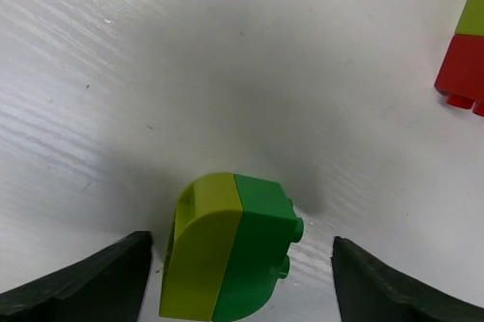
The actual length of the yellow-green lego located at (208, 212) is close to 0.053m.
Measured from the camera, the yellow-green lego located at (208, 212) is 0.114m away.
To fit around the yellow-green lego located at (208, 212), the fingers should spread 0.019m.
